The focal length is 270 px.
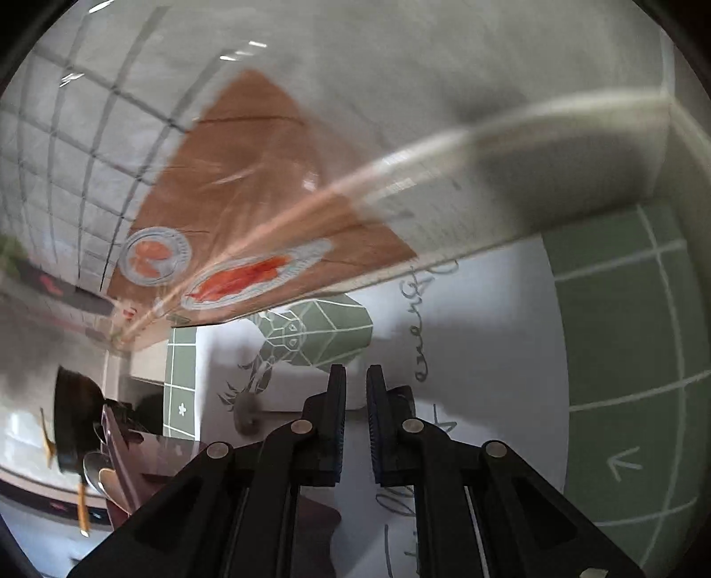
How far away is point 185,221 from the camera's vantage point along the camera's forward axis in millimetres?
123

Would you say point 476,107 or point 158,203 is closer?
point 476,107

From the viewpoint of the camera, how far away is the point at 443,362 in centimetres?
10.9

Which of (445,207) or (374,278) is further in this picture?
(374,278)

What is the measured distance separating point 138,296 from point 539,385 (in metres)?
0.329

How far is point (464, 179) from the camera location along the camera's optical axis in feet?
0.286

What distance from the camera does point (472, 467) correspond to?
64 millimetres

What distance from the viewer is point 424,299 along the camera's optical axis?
0.122m

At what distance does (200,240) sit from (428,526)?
16.8 cm

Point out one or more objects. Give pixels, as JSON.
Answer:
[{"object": "bin", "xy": [119, 466]}]

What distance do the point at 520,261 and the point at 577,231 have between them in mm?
28

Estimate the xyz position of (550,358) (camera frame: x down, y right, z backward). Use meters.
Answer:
(0.020, 0.070, -0.078)

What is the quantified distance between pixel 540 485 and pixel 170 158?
17.1 centimetres

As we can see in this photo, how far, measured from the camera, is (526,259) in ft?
0.299

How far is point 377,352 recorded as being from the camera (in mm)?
133

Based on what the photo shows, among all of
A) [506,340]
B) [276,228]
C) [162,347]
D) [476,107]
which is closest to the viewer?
[476,107]

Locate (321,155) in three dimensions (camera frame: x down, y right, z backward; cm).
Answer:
(-5.3, -1.2, -8.8)

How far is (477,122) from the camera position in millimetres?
71
